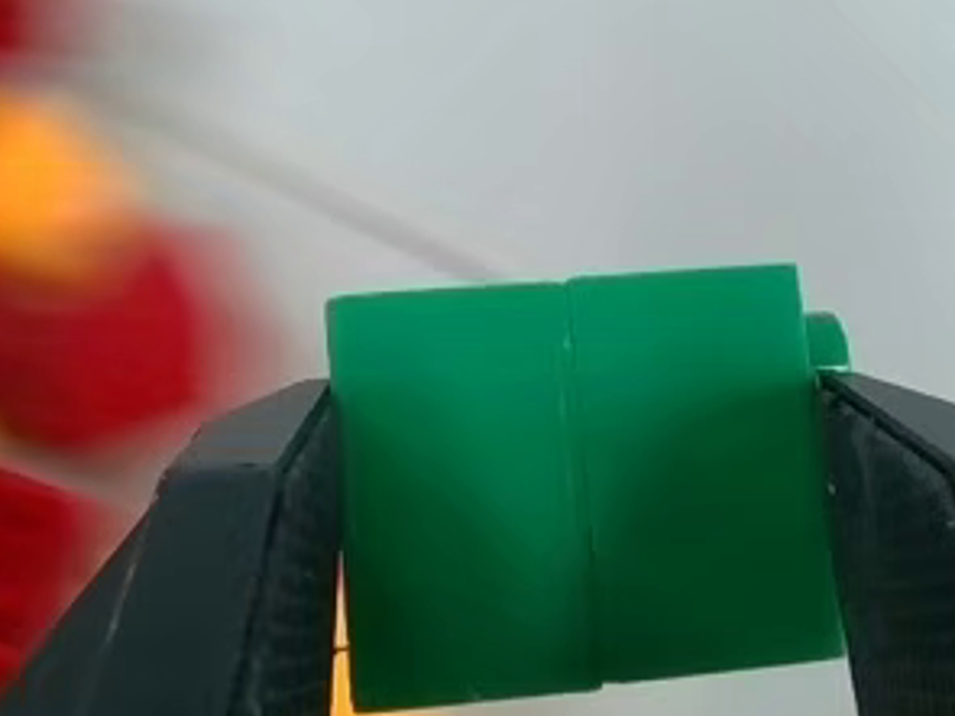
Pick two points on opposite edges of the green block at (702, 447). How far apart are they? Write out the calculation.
True size ≈ 3.0 cm
Opposite edges: (689, 273), (720, 667)
Apparent size = √((720 - 689)² + (667 - 273)²) = 395 px
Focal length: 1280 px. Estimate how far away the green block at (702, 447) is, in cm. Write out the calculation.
Distance from the camera = focal length · true size / apparent size = 1280 · 3.0 / 395 = 9.7 cm
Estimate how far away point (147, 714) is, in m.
0.06
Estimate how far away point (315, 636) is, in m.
0.08
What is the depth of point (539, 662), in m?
0.10
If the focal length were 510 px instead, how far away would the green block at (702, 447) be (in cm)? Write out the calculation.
Distance from the camera = focal length · true size / apparent size = 510 · 3.0 / 395 = 3.9 cm
